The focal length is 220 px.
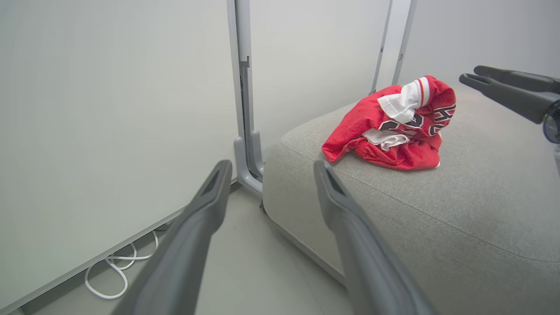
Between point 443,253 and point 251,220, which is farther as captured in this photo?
point 251,220

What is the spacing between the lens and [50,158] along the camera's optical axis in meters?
0.40

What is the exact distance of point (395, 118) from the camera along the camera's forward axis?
372mm

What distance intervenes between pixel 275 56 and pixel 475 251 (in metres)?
0.72

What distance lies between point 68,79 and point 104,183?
0.24m

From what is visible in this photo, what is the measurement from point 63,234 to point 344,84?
3.990 feet

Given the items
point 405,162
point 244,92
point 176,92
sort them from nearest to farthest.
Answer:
point 405,162
point 176,92
point 244,92

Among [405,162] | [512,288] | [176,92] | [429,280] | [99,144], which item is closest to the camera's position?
[512,288]

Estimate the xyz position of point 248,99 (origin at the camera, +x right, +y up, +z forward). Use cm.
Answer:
(-10.9, 18.0, 73.5)

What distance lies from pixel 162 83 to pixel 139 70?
5.6 centimetres

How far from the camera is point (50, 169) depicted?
409 millimetres

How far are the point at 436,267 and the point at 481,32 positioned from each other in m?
1.16

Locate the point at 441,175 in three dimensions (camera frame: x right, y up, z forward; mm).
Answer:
(271, -41, 355)

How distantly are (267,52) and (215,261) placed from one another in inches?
26.52

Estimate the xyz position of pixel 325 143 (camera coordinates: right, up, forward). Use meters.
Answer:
(0.092, 0.016, 0.437)

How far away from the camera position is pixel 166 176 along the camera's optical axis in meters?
0.60

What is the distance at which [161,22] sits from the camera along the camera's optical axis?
46.9 centimetres

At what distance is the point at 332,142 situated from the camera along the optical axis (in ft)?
1.41

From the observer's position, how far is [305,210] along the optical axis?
18.52 inches

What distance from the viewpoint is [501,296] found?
25.3 centimetres

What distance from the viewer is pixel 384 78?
1.33 m

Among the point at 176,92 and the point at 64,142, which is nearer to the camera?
the point at 64,142

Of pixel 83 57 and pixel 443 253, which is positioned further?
pixel 83 57
